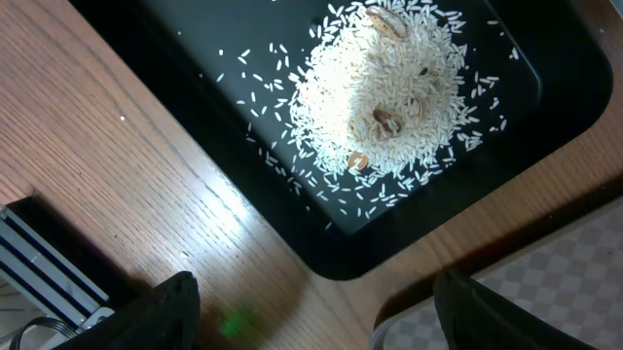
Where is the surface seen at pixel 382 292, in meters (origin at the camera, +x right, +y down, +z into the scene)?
(0.052, 0.089, 0.241)

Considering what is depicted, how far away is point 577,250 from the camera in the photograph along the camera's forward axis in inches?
8.34

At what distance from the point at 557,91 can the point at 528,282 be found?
13.2 cm

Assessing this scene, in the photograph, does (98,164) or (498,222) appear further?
(98,164)

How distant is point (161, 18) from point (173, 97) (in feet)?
0.192

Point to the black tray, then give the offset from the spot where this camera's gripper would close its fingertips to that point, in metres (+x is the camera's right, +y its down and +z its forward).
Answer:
(545,78), offset (0.135, -0.090, 0.086)

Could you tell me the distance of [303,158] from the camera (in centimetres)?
21.6

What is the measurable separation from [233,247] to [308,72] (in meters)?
0.143

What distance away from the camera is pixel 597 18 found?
0.176 m

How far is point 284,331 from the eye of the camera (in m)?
0.262

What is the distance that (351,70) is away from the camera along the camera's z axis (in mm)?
194

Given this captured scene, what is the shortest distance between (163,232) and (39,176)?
4.23 inches

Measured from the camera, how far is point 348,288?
244 mm

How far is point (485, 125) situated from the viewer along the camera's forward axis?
0.197 m

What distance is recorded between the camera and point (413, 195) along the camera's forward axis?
21.3 centimetres

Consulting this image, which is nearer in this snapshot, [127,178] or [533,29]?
[533,29]

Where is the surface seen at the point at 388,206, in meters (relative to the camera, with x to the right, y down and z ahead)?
(0.051, 0.021, 0.218)

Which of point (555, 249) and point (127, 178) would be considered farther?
point (127, 178)
